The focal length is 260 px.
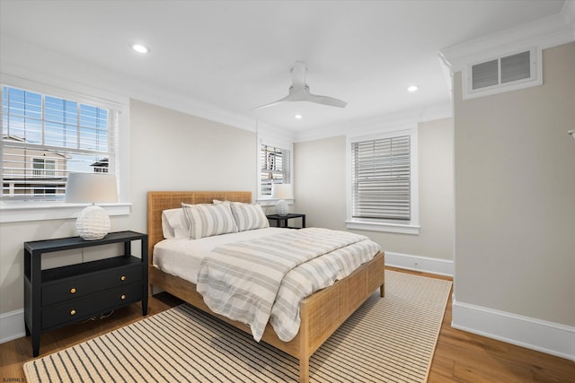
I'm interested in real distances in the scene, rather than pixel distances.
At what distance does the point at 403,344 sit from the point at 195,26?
10.3ft

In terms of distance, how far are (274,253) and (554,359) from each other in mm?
2276

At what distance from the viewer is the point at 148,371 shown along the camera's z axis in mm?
1812

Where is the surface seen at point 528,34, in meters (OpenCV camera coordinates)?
(1.97, -1.28, 2.11)

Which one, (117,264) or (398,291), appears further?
(398,291)

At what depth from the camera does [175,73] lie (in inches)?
114

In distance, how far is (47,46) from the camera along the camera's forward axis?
238 cm

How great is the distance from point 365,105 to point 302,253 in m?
2.76

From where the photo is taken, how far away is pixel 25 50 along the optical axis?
2326 mm

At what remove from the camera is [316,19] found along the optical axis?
2.00 metres

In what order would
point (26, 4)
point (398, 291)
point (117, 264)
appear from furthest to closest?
point (398, 291), point (117, 264), point (26, 4)

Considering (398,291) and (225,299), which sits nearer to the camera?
(225,299)

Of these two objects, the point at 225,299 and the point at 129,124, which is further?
the point at 129,124

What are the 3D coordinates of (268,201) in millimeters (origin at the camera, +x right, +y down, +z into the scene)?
(-373, 191, 4992)

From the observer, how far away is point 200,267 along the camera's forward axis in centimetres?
240

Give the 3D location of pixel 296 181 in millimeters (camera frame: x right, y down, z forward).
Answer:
(207, -216, 5660)

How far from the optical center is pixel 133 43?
232 centimetres

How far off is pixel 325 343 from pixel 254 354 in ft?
1.94

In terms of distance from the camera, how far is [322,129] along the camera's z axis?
524 cm

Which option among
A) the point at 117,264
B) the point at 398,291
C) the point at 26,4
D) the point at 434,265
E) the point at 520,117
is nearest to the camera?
the point at 26,4

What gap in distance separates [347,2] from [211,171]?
2.90m

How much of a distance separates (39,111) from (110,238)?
1385 mm

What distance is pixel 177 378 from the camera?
1.75 metres
